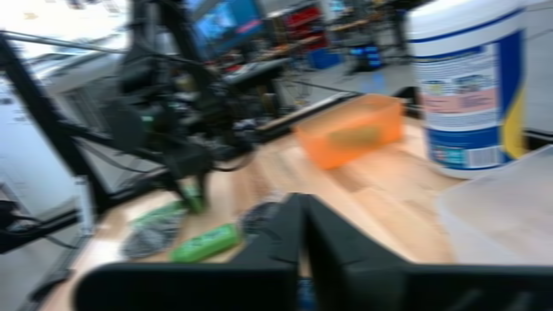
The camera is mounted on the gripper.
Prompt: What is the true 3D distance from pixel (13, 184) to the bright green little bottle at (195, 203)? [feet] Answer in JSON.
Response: {"estimate_ft": 13.6}

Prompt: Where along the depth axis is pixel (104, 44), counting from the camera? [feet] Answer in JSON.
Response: {"estimate_ft": 14.0}

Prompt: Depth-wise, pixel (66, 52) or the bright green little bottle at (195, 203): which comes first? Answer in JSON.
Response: {"estimate": "bright green little bottle at (195, 203)"}

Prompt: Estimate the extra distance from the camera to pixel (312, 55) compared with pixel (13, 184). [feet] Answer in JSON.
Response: {"estimate_ft": 5.0}

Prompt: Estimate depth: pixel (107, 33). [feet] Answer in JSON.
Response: {"estimate_ft": 14.0}

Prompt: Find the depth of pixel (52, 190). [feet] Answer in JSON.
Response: {"estimate_ft": 11.8}

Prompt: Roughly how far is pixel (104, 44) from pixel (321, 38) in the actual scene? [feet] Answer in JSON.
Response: {"estimate_ft": 11.2}

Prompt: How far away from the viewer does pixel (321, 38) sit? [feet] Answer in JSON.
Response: {"estimate_ft": 15.6}

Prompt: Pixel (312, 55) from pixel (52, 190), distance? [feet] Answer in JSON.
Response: {"estimate_ft": 14.1}

